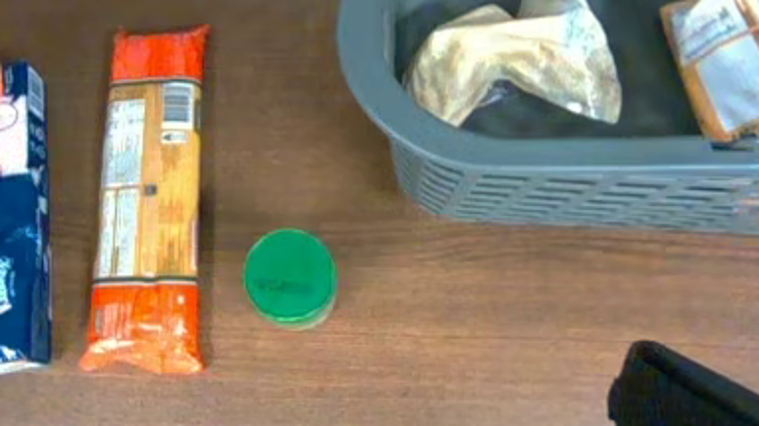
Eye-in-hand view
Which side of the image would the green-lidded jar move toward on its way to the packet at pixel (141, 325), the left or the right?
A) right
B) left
B
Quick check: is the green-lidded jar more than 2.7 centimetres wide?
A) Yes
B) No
A
